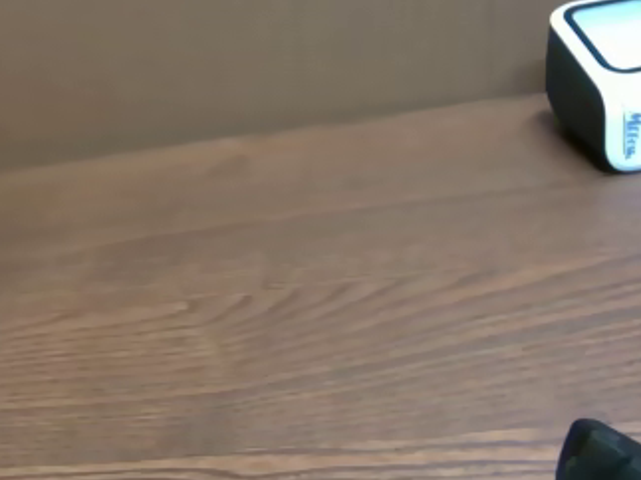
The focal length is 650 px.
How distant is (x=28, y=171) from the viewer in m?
0.61

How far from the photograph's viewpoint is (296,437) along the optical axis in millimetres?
309

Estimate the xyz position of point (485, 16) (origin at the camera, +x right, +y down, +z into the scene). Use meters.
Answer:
(0.141, -0.195, 0.591)

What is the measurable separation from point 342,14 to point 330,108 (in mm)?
88

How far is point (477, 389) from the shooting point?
1.073ft

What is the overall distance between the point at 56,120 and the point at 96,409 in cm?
39.9

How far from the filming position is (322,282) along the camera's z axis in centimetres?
41.0

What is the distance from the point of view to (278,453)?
11.89 inches

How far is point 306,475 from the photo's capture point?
0.954 feet

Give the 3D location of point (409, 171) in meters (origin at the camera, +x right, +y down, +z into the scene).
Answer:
(0.067, -0.054, 0.522)

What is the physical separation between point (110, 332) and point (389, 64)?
367 mm

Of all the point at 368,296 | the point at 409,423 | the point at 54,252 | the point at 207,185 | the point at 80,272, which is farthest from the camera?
the point at 207,185

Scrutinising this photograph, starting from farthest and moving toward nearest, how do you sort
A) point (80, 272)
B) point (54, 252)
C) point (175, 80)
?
point (175, 80), point (54, 252), point (80, 272)

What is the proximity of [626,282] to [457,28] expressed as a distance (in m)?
0.30

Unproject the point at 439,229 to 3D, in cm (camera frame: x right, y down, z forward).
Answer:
(7.7, -0.8, 44.9)

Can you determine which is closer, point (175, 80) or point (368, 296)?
point (368, 296)

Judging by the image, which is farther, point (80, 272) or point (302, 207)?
point (302, 207)

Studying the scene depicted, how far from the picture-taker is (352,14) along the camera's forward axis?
0.58 metres

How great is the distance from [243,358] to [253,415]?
0.04m

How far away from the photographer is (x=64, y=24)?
58.2 centimetres

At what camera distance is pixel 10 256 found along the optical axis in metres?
0.48

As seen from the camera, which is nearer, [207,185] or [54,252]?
[54,252]

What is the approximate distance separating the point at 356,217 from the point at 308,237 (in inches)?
1.54
